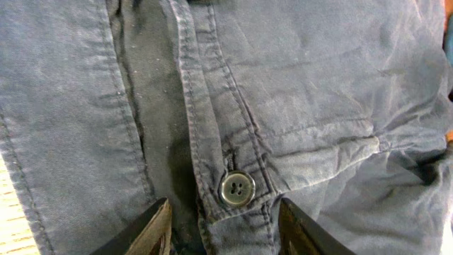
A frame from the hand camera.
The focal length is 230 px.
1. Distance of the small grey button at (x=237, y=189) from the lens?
around 4 in
